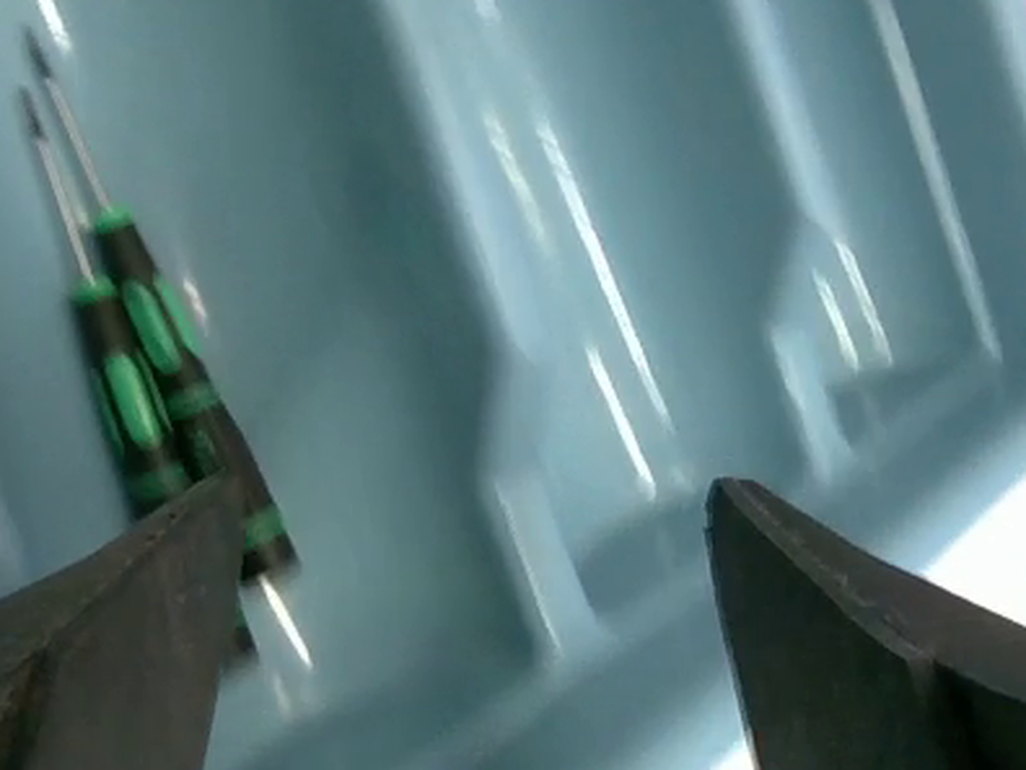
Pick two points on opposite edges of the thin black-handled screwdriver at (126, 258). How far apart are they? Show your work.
True span ≈ 14.2 cm
Edges: (23, 34), (270, 571)
Apparent span = √((270 − 23)² + (571 − 34)²) = 591 px
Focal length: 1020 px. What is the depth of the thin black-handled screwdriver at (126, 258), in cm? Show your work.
Depth = focal length × true span / apparent span = 1020 × 14.2 / 591 = 24.5 cm
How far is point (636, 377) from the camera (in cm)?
33.8
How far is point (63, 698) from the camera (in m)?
0.086
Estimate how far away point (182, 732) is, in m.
0.119
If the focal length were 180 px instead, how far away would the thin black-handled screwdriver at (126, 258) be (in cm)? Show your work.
Depth = focal length × true span / apparent span = 180 × 14.2 / 591 = 4.3 cm
